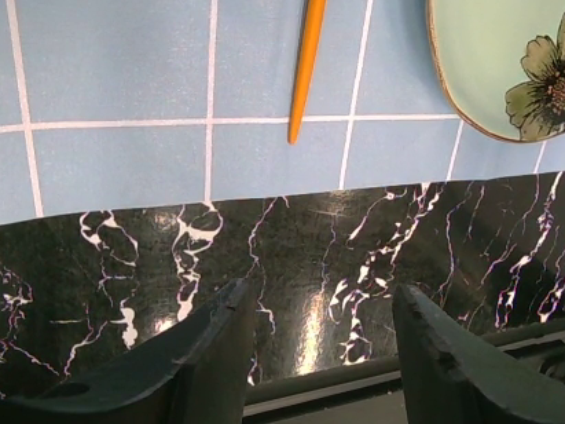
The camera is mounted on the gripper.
Q: Is the point at (151,37) at less than 10 cm from the camera? (yes/no)
A: No
Q: Is the point at (128,249) at less than 20 cm from the camera? (yes/no)
A: No
Q: Is the point at (129,17) at less than 60 cm from the camera? (yes/no)
A: Yes
Q: Is the point at (77,300) at less than 40 cm from the camera? (yes/no)
A: Yes
